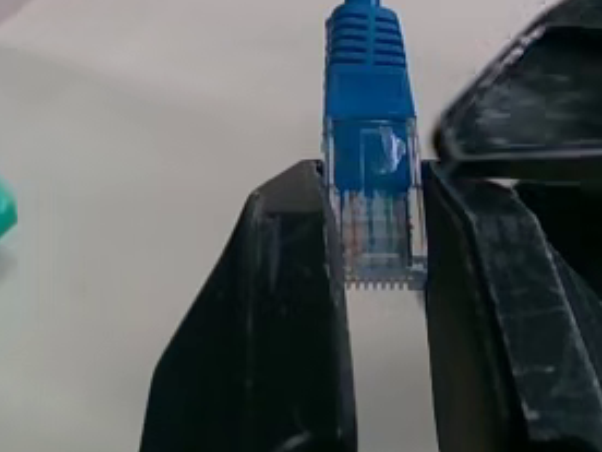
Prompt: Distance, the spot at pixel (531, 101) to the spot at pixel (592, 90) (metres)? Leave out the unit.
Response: 0.006

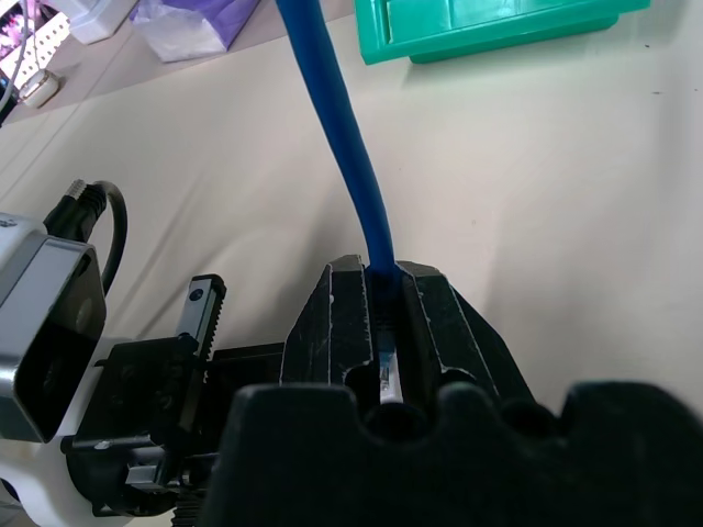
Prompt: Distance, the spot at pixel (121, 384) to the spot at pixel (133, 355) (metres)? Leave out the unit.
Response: 0.011

